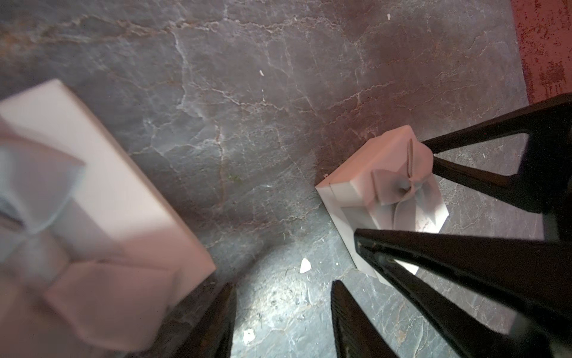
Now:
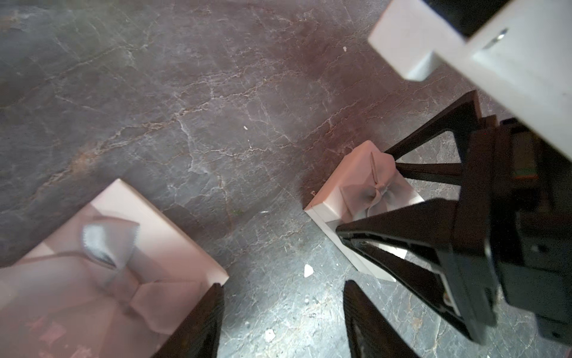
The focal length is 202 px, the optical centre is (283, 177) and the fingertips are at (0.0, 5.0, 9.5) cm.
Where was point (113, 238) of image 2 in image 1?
[29, 178]
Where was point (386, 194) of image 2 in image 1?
[418, 191]
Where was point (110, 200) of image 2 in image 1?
[34, 111]
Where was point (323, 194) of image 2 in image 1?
[344, 175]
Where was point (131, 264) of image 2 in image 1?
[58, 227]
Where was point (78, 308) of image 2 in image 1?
out of view
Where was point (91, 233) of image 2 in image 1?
out of view
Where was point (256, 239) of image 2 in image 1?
[252, 217]
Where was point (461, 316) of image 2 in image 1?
out of view
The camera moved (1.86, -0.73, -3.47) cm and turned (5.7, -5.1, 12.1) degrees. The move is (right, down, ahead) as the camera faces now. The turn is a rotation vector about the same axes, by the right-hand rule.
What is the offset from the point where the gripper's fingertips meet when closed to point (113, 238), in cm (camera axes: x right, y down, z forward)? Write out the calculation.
Match in image 1: (29, 178)
Lens distortion: small
Without the rotation = (29, 178) rotated by (-5.7, 5.1, -12.1) degrees = (74, 244)
Disparity in x = 74 - 113 = -39 px
Pixels from centre = 74 - 283 = -209 px
Depth = (focal length × move right - pixels from centre × move ahead) / disparity = (202 × 1.86 - (-209) × (-3.47)) / (-39) = (375.72 - 725.23) / (-39) = -349.51 / (-39) = 9.0 cm
Right of the camera ≈ -7.6 cm
Down from the camera ≈ 2.5 cm
From the fingertips = (right, down, depth) - fingertips = (-7.6, 2.5, 9.0) - (0.0, 5.0, 9.5) = (-7.6, -2.5, -0.5) cm
If I closed now, would that point be between the fingertips? no
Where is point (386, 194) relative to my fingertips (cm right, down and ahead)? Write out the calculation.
Match in image 1: (418, 191)
Lens distortion: small
Without the rotation = (418, 191) rotated by (-5.7, 5.1, -12.1) degrees = (449, 180)
Disparity in x = 449 - 386 = 63 px
Pixels from centre = 449 - 283 = 166 px
Depth = (focal length × move right - pixels from centre × move ahead) / disparity = (202 × 1.86 - 166 × (-3.47)) / 63 = (375.72 - (-576.02)) / 63 = 951.74 / 63 = 15.1 cm
Right of the camera ≈ 7.7 cm
Down from the camera ≈ 1.1 cm
From the fingertips = (right, down, depth) - fingertips = (7.7, 1.1, 15.1) - (0.0, 5.0, 9.5) = (7.7, -3.9, 5.6) cm
If I closed now, would that point be between the fingertips? no
